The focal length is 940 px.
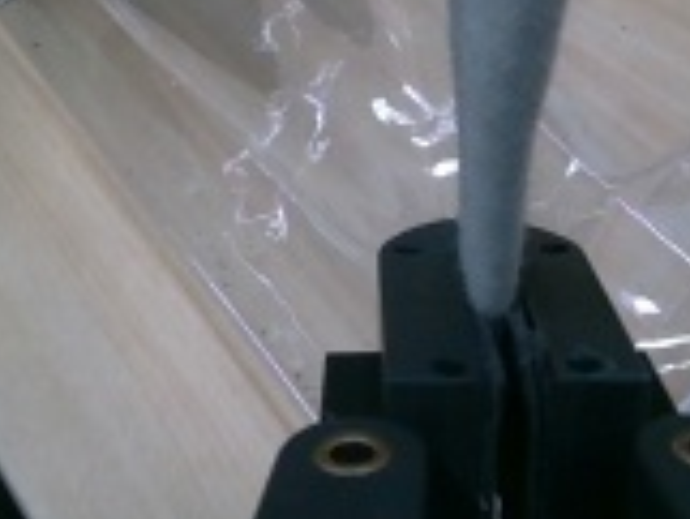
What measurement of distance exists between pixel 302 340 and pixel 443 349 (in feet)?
0.47

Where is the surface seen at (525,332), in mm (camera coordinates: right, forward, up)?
(17, 88, -7)

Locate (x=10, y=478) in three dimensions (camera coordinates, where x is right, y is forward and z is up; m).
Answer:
(-0.075, 0.215, -0.049)

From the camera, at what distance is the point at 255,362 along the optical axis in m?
0.22

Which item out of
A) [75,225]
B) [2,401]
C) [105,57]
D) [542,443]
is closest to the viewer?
[542,443]

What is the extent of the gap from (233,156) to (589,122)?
0.10m

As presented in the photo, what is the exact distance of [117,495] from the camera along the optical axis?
0.21 m

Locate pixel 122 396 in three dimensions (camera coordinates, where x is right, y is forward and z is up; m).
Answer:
(-0.051, 0.220, -0.032)

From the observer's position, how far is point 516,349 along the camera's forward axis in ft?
0.28

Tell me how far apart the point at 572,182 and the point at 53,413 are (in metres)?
0.14

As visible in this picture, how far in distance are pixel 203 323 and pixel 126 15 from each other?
117 mm

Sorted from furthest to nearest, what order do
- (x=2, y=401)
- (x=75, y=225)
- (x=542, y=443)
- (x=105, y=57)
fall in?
(x=105, y=57) → (x=75, y=225) → (x=2, y=401) → (x=542, y=443)

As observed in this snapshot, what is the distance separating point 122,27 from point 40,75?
0.03 metres

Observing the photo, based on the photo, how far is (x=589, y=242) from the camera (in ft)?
0.76

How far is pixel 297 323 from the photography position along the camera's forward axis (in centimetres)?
22.7

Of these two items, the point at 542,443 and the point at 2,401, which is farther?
the point at 2,401

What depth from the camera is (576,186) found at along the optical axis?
0.791ft

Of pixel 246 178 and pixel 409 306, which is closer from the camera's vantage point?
pixel 409 306

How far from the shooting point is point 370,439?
0.242 feet

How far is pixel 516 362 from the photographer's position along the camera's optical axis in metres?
0.09

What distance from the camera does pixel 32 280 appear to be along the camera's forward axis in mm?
240

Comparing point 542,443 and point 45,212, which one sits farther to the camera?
point 45,212

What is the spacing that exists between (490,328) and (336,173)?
16.4 cm
